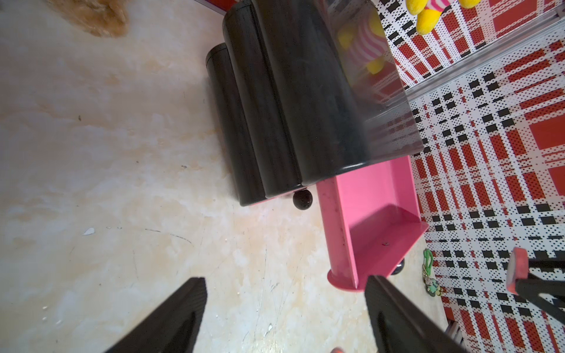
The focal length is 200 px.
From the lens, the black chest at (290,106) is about 16.3cm away.
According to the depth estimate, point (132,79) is 22.6cm from the camera.
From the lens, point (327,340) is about 30.6cm away.
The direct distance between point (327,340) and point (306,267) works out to 10.8cm.
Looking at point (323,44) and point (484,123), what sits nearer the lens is point (323,44).
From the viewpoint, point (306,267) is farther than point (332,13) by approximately 14.5cm.
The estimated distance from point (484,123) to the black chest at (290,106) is 72.7cm.
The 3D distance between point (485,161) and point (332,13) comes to 69.9cm.
